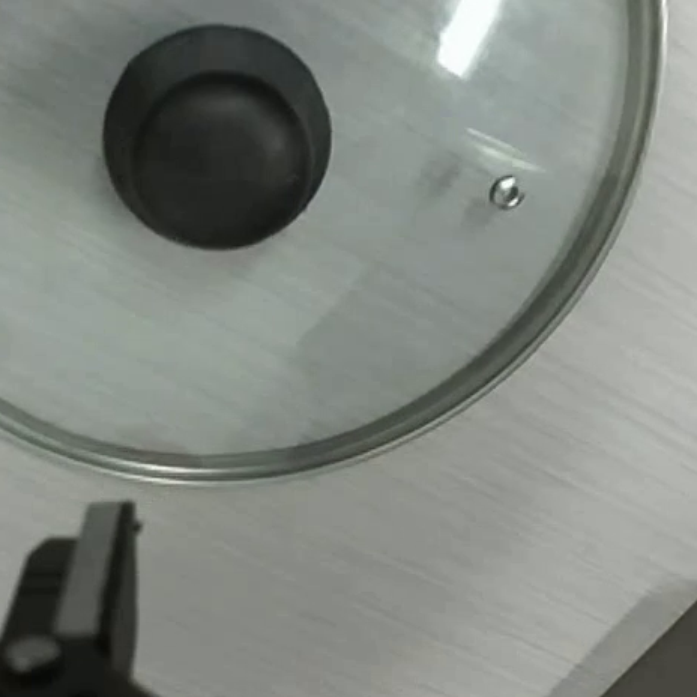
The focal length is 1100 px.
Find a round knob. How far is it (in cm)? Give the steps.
Position in the image: (214, 114)
Endpoints: (217, 26), (217, 248)
Apparent size = 248 - 26 = 222 px
Actual size ≈ 5.6 cm
Depth = focal length * actual size / apparent size = 1100 * 5.6 / 222 = 27.7 cm
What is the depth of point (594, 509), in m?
0.39
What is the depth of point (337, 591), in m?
0.41
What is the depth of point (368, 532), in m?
0.39
